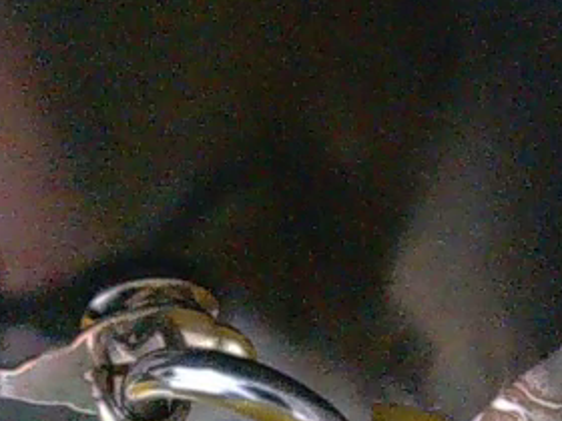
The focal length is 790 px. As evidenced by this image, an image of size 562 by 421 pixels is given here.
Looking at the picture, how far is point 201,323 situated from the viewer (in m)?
0.09

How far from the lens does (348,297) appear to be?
9.0 centimetres

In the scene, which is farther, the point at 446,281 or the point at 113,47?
the point at 446,281

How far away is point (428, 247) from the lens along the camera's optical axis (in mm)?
84

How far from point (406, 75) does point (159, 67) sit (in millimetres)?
21

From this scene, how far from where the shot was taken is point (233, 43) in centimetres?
6.2

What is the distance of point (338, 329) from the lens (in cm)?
9.4

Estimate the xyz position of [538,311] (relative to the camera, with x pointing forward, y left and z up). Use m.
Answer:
(0.096, -0.032, -0.013)

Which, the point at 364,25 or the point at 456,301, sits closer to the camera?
the point at 364,25

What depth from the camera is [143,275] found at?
0.08 meters

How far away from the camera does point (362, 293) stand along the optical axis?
89 millimetres

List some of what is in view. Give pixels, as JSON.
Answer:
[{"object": "hasp ring", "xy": [151, 329]}]

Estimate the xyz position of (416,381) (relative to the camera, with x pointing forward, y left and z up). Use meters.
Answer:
(0.106, -0.018, -0.023)

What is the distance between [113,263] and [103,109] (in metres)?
0.02

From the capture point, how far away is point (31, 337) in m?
0.09

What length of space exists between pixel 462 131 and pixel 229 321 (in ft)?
0.12
